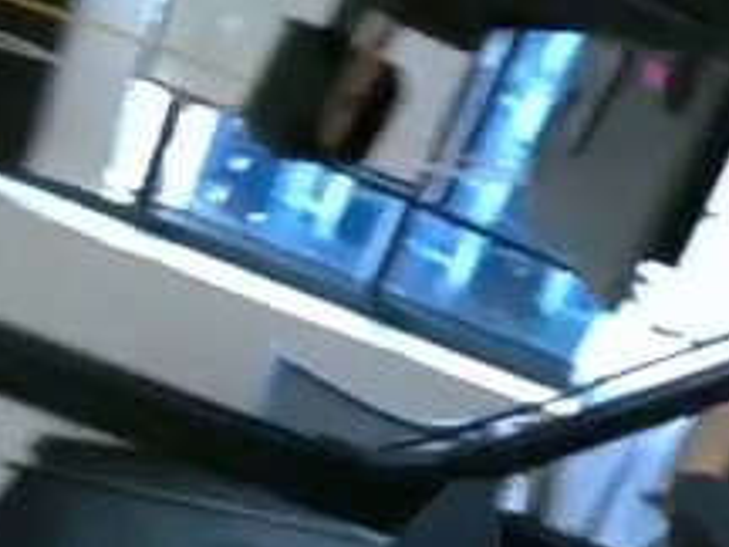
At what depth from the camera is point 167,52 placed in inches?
132.57

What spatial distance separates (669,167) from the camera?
982mm

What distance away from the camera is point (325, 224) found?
11.895 feet

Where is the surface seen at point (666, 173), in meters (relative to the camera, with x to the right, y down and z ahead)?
(0.279, -0.091, 0.987)

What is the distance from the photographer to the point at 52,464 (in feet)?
11.088

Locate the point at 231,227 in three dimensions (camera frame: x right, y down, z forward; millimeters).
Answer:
(-427, -146, 3695)

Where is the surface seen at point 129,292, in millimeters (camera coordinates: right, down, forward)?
(-754, 66, 3683)

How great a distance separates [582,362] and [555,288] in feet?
0.933

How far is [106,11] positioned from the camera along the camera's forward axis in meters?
3.475

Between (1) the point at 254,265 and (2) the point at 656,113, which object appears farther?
(1) the point at 254,265

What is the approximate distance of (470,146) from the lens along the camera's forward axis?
3.410 m

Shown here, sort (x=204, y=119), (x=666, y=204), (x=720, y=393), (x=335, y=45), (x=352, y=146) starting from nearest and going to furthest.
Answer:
(x=335, y=45)
(x=352, y=146)
(x=720, y=393)
(x=666, y=204)
(x=204, y=119)

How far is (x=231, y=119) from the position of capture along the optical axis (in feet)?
11.626

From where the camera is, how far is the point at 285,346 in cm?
367.7

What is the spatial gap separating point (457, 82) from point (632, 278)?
7.914 ft

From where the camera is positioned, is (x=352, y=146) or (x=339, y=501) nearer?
(x=352, y=146)

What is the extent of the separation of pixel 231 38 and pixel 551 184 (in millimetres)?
2105

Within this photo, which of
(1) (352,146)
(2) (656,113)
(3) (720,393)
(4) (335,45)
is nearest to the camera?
(4) (335,45)

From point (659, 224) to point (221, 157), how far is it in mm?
2731

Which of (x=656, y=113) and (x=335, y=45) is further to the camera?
(x=656, y=113)

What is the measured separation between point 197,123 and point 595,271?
265.0 cm

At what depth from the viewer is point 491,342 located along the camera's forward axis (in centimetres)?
369.2

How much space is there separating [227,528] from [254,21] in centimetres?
147.7
